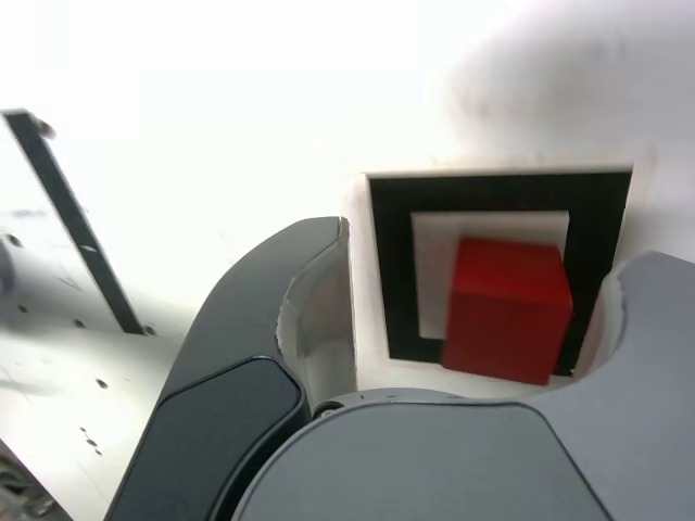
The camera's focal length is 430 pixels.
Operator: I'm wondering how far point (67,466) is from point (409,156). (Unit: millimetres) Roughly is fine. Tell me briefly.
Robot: About 526 mm, straight-line.
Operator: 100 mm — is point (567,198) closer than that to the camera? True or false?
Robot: false
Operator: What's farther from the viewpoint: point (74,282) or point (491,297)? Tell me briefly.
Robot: Point (74,282), by depth.
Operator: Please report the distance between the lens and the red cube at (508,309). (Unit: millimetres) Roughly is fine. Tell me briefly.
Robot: Roughly 149 mm.
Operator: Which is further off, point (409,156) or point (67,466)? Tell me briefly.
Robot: Farther: point (67,466)
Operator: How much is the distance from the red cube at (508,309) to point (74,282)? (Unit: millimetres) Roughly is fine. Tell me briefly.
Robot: About 271 mm.
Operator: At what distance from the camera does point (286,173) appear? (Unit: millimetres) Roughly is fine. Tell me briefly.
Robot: Close to 190 mm.
